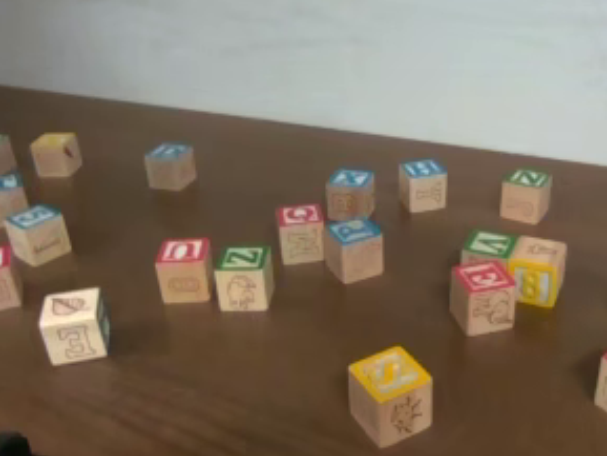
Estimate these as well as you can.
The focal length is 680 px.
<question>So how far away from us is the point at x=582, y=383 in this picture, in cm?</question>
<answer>35.0 centimeters</answer>
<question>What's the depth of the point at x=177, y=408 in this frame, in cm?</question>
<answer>36.4 centimeters</answer>
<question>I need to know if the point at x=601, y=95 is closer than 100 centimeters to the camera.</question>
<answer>Yes</answer>
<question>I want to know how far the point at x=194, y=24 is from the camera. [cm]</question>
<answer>72.9 centimeters</answer>
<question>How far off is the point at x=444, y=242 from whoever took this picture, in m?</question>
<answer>0.490 meters</answer>
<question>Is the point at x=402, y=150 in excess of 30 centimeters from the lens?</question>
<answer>Yes</answer>
